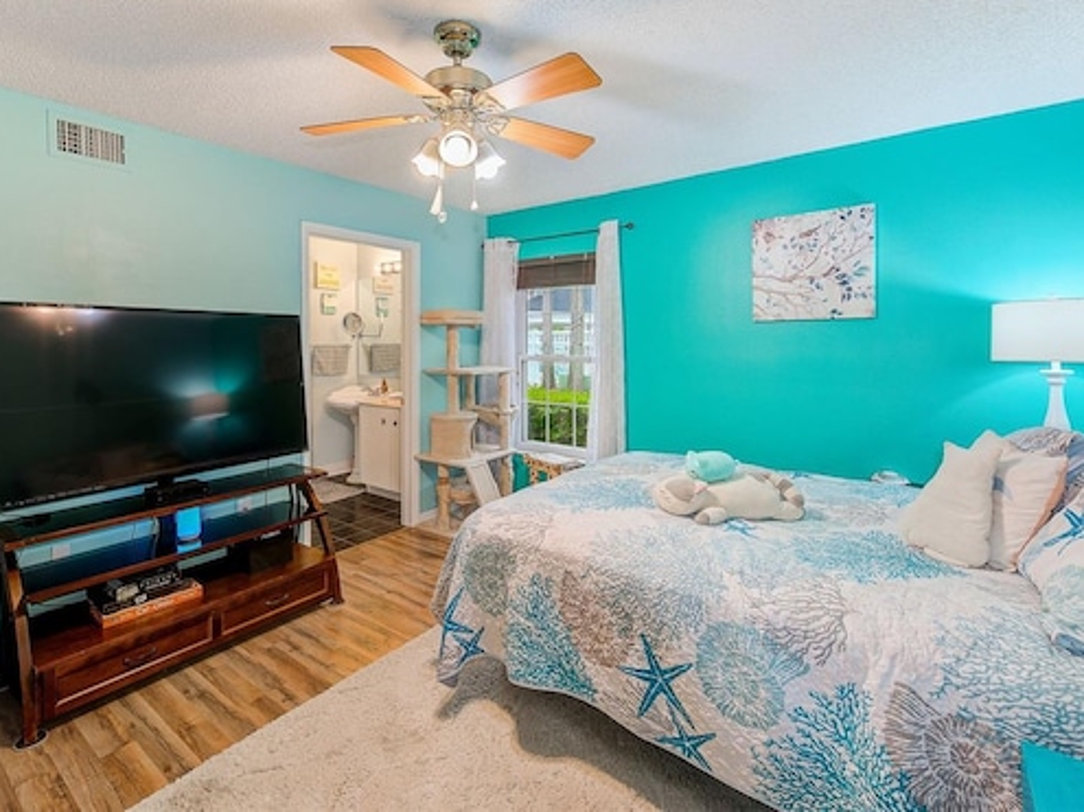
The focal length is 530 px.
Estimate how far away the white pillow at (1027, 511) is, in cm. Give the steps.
Opposite edges: (1027, 451), (1011, 571)
True size: about 36.3 cm
Size in pixels = sqrt((1027 - 1011)^2 + (571 - 451)^2) = 121 px
Distance from the camera = focal length * true size / size in pixels = 530 * 36.3 / 121 = 159.0 cm
